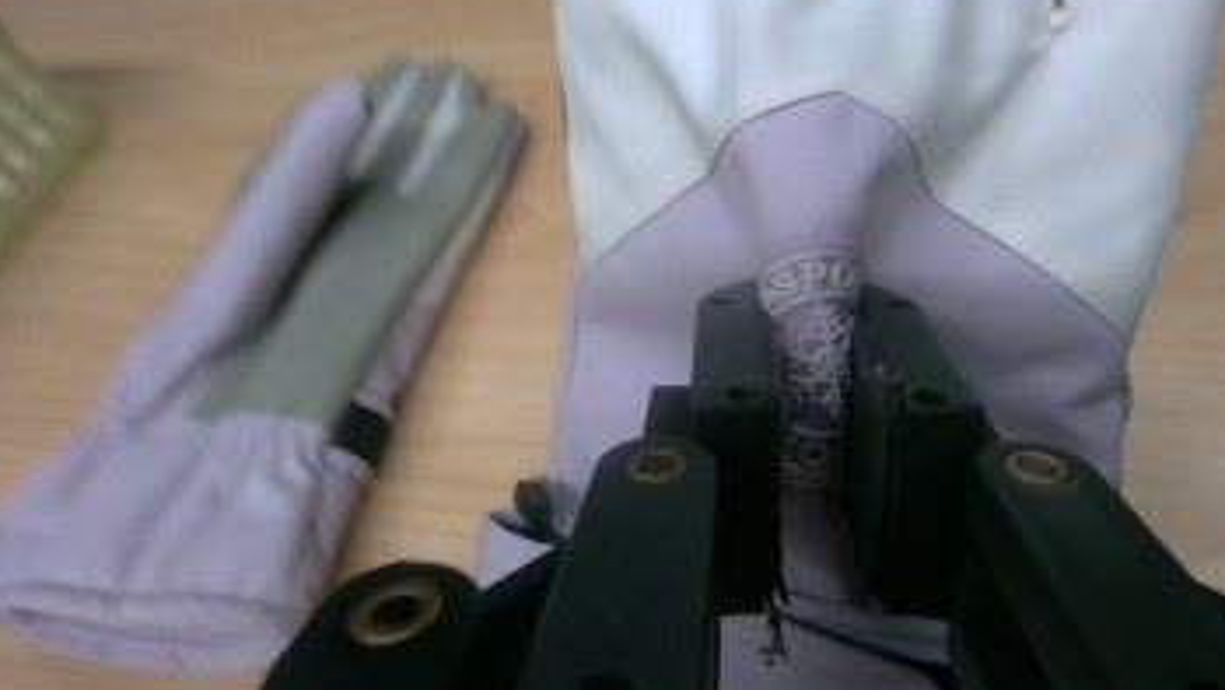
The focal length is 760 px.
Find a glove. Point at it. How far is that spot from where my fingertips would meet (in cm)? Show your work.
Where the fingertips would meet: at (787, 359), depth ≈ 11.2 cm
Glove: at (162, 541), depth ≈ 20.8 cm
Ahead = object depth - fingertip depth = 20.8 - 11.2 = 9.6 cm
Right of the fingertips ≈ -16.4 cm
Down from the fingertips ≈ 5.6 cm
Total distance = √(ahead² + right² + down²) = √(9.6² + (-16.4)² + 5.6²) = 19.8 cm
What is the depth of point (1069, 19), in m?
0.103
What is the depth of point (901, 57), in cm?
9.8
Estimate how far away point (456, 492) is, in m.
0.238
